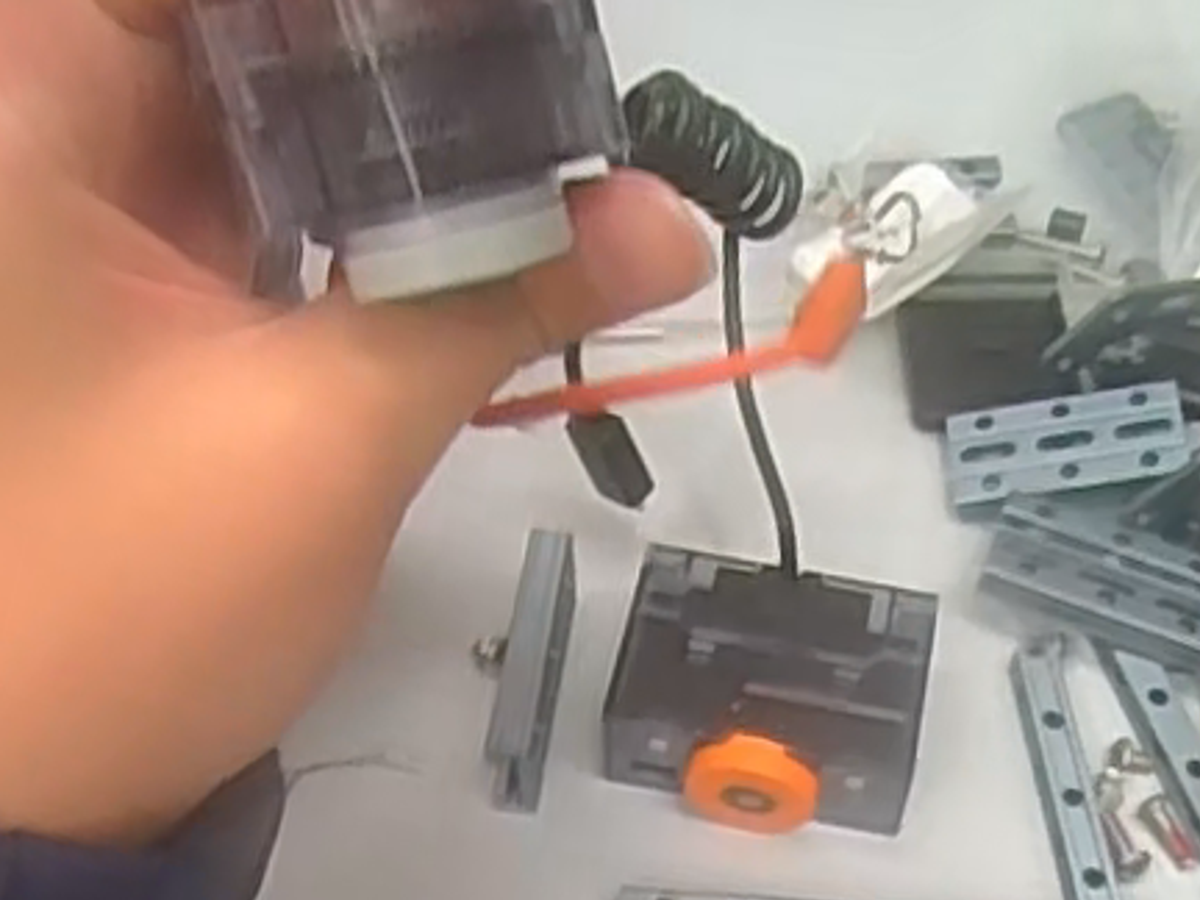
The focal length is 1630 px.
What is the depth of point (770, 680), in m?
0.29
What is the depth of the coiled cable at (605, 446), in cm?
29.3
